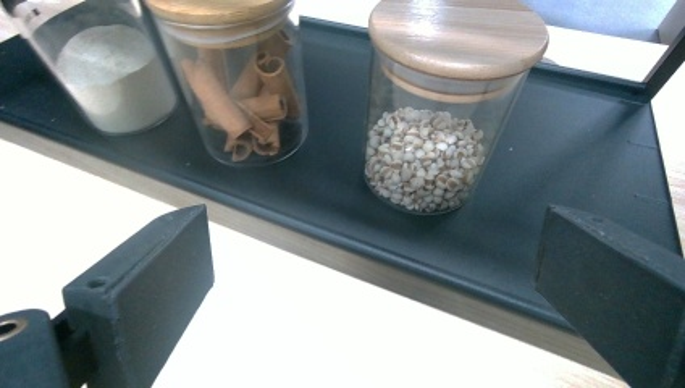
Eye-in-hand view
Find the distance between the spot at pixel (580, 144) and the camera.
Approx. 0.214 m.
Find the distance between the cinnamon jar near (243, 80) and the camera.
Approx. 0.165 m.
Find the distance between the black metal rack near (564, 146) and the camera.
Approx. 0.213 m.
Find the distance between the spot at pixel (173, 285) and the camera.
Approx. 0.076 m.
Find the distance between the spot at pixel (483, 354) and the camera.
Approx. 0.151 m.
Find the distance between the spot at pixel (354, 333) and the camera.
Approx. 0.157 m.
